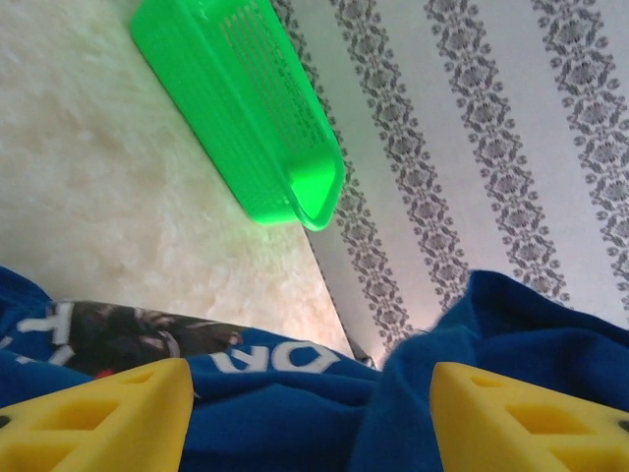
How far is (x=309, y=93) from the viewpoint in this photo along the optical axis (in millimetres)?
645

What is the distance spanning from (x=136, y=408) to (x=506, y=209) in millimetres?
668

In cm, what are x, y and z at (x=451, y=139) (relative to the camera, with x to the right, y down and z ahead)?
(23.6, -16.4, 63.2)

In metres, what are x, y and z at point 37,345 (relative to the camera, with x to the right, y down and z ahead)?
(-0.169, 0.067, 0.239)

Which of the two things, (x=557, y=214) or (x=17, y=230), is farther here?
(x=557, y=214)

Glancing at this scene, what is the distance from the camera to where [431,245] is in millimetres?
690

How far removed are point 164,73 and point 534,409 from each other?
493mm

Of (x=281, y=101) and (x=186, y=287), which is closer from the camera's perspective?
(x=186, y=287)

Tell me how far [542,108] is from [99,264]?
24.49 inches

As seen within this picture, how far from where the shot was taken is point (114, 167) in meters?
0.377

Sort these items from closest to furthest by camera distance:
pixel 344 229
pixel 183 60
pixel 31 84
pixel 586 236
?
pixel 31 84 → pixel 183 60 → pixel 586 236 → pixel 344 229

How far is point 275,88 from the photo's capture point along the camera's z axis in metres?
0.653

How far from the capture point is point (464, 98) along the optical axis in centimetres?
61.0

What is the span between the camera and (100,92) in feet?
1.275

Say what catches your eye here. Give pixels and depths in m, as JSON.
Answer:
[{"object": "basket", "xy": [246, 108], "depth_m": 0.430}]

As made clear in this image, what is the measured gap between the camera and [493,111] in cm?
59.8

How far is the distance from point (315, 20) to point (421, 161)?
12.00 inches

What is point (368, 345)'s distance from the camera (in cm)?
78.9
